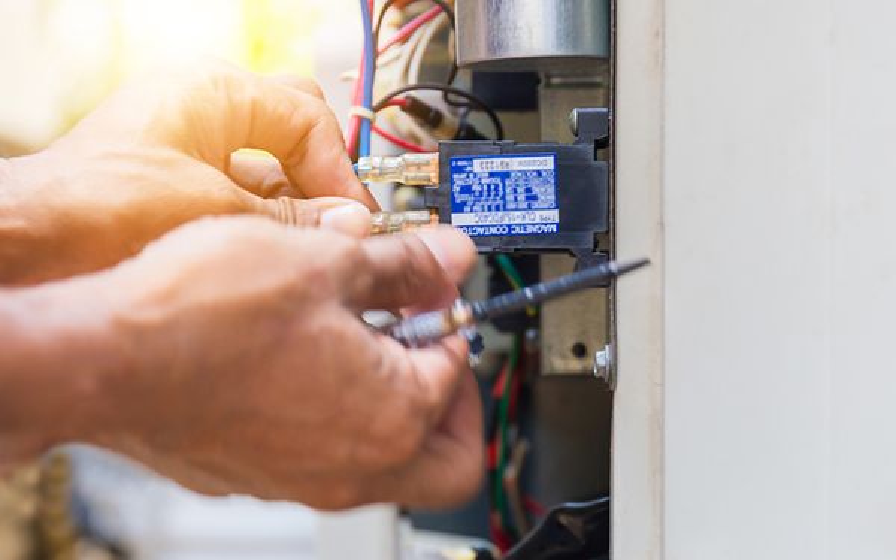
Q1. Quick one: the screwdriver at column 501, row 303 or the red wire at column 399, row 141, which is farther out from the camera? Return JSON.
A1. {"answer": "red wire"}

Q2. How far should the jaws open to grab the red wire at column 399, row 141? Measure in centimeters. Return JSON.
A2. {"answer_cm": 0.4}

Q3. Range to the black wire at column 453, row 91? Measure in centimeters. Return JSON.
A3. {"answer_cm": 68.6}

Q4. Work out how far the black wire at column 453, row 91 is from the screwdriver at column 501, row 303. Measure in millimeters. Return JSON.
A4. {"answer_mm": 183}

